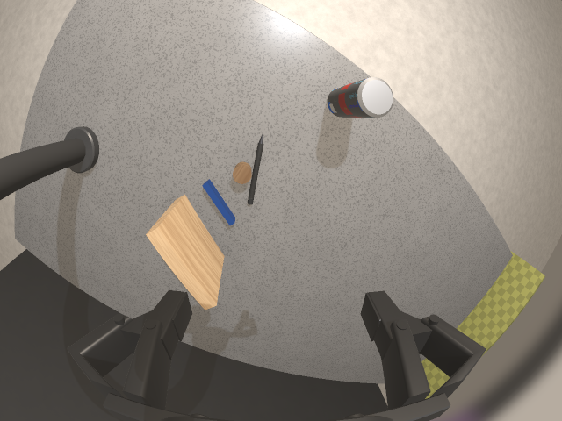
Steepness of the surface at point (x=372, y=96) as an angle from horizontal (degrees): 0°
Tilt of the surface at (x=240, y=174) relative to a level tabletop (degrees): 0°
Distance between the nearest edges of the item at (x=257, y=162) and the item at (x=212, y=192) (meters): 0.034m
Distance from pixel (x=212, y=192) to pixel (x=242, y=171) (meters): 0.065m
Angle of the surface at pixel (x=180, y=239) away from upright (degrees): 0°
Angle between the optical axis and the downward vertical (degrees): 22°
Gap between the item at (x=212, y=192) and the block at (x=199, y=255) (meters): 0.044m
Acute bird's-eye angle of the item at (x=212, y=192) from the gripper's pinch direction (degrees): 60°
